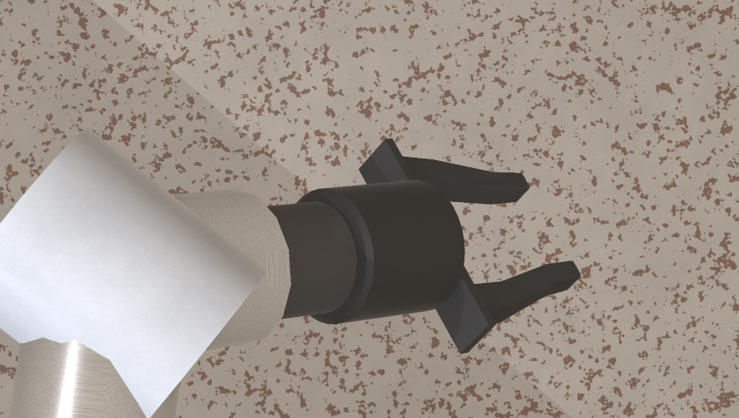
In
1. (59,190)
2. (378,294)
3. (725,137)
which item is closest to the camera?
(59,190)

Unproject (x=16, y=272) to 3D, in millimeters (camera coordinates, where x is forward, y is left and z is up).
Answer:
(988, 141, -25)

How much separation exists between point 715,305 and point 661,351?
6.1 centimetres

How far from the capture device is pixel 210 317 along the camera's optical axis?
39.01 inches

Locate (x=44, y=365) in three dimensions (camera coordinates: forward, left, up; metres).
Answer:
(0.997, 0.131, -0.063)

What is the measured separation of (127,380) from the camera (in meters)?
0.99

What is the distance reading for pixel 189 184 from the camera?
2123 mm

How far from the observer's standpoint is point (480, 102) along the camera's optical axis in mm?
2121

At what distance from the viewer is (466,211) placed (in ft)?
6.97

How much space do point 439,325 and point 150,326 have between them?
3.785 ft

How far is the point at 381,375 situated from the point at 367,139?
0.668 ft

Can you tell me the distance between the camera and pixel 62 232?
0.98 m

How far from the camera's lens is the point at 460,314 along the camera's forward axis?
1137 millimetres

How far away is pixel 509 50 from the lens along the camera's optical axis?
2.12 metres

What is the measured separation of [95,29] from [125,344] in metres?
1.16

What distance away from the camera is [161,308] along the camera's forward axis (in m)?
0.99

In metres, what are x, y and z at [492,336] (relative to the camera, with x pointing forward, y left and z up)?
(2.130, -0.106, -0.110)

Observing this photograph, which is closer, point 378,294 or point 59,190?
point 59,190

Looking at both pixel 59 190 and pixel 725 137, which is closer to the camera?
pixel 59 190

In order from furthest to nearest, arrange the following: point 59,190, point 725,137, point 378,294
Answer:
point 725,137
point 378,294
point 59,190

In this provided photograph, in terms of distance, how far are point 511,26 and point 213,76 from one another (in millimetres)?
259

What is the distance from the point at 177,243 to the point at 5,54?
45.29 inches

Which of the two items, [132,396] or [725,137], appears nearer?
[132,396]
